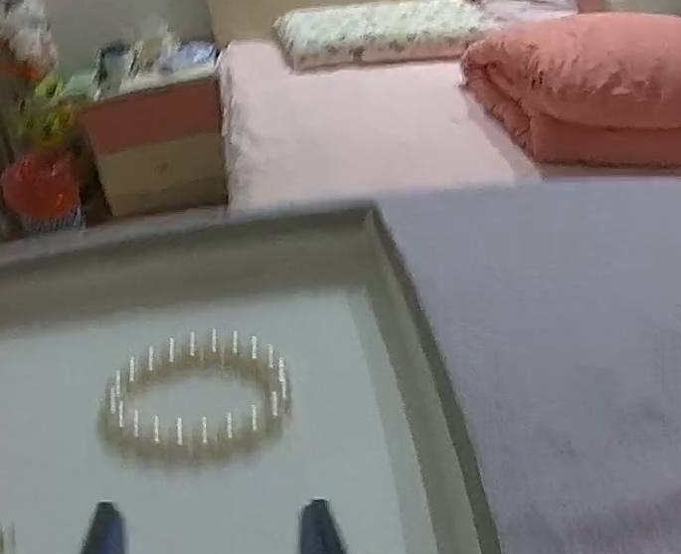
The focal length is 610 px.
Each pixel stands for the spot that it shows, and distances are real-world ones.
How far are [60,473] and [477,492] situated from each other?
15.4 centimetres

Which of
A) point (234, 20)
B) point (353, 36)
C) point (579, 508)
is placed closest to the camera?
point (579, 508)

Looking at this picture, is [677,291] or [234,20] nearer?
[677,291]

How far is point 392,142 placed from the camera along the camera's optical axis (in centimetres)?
123.2

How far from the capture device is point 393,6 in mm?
1910

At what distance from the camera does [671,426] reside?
0.215m

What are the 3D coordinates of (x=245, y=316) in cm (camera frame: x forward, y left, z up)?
(28.3, 4.4, -1.8)

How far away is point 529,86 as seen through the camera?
114.6 cm

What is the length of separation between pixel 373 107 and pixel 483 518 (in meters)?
1.334

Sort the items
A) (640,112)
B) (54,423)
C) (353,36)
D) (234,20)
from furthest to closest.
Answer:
(234,20) > (353,36) > (640,112) > (54,423)

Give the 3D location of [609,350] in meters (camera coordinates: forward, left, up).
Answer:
(0.253, -0.121, -0.028)

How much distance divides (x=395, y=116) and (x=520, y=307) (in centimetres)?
114.0

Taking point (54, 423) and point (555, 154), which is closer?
point (54, 423)

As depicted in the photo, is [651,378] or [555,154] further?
[555,154]

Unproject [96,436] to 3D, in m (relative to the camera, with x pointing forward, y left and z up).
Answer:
(0.224, 0.096, -0.063)

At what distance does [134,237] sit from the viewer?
0.965ft

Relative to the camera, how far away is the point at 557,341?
26.0 cm

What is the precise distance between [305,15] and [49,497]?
192.8 cm

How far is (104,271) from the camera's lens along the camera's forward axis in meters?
0.293

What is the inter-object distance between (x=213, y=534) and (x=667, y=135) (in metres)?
1.190

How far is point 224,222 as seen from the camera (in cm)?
29.7

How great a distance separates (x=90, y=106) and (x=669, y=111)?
5.279ft

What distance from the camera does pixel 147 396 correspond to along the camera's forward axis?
0.790 ft
